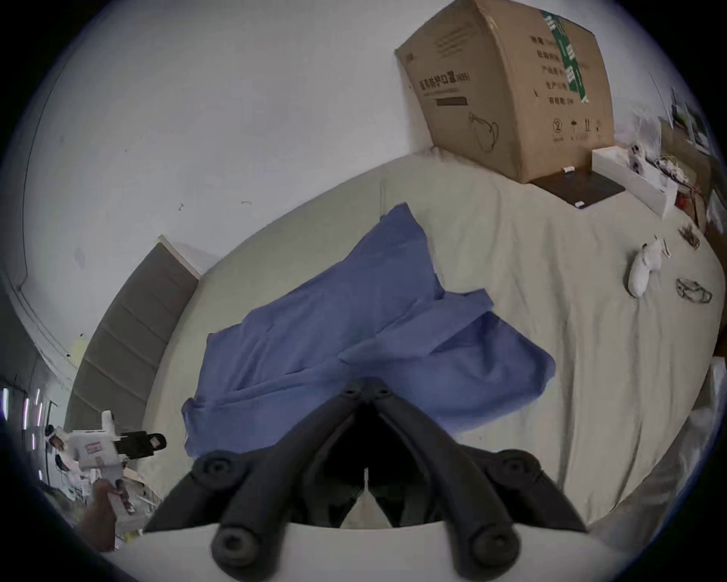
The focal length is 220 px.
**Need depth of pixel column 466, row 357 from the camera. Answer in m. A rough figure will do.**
0.22

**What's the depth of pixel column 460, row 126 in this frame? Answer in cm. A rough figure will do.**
53

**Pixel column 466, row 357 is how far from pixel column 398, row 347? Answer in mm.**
81

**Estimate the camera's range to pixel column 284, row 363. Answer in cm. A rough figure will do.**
33

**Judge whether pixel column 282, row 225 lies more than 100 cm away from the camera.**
no

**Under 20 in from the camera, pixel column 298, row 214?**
no

